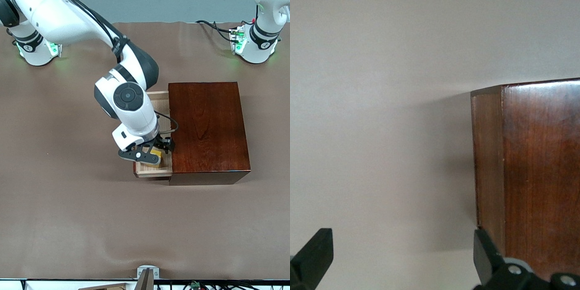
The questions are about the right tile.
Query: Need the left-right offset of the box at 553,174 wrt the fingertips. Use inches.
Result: Around 8.8 in to the right.
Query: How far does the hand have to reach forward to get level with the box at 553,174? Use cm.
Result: 21.7 cm.
